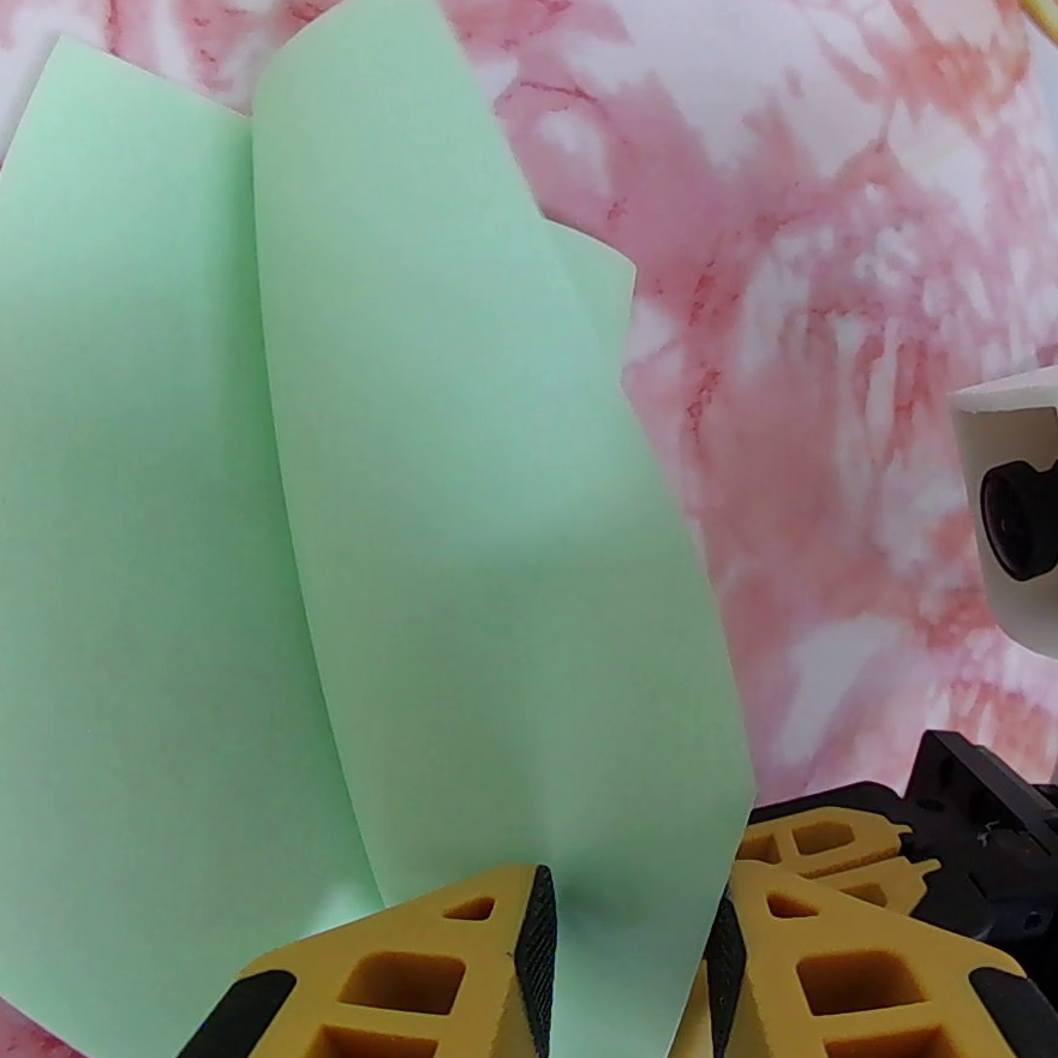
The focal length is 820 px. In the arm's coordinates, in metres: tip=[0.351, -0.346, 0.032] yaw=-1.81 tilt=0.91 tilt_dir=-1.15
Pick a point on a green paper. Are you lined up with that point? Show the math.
Green paper: at (527, 683)
Where the gripper would land if it went straight down: (581, 868)
Error right in the picture ~ -0.013 m
Error up in the picture ~ 0.027 m
Picture right, in the arm's axes = (cos(yaw), sin(yaw)) = (cos(-1.81), sin(-1.81)) = (-0.237, -0.972)
Picture up, in the arm's axes = (-sin(yaw), cos(yaw)) = (0.972, -0.237)
Move = error right * picture right + error up * picture up = -0.013 * (-0.237, -0.972) + 0.027 * (0.972, -0.237) = (0.029, 0.006) m
Target = tip + move = (0.351, -0.346) + (0.029, 0.006) = (0.380, -0.340) m
Length of the move = sqrt(0.029**2 + 0.006**2) = 0.030 m
Lined up (within 0.02 m)? 0.030 >= 0.02, so no
